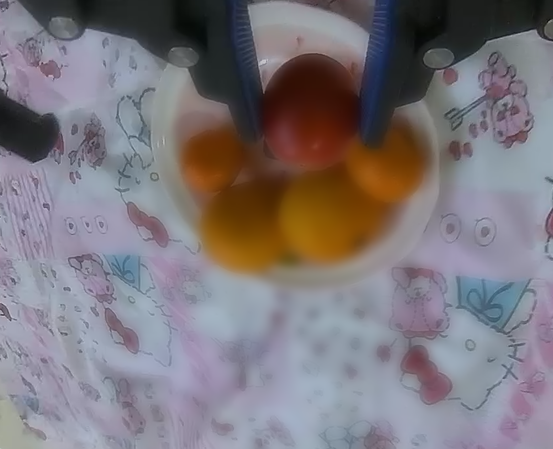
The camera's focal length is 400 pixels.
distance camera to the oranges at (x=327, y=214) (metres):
0.223
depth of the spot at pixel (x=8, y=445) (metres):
0.773
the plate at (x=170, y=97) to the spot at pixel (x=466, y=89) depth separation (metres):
0.070
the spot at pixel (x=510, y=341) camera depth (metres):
0.241
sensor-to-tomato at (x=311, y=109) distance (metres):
0.112
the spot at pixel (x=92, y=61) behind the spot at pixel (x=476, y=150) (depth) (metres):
0.088
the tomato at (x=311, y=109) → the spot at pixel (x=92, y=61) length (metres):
0.269
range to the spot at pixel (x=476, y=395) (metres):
0.275
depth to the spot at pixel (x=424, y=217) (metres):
0.227
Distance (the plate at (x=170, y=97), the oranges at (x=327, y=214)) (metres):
0.139
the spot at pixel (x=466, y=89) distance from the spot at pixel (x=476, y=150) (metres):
0.035
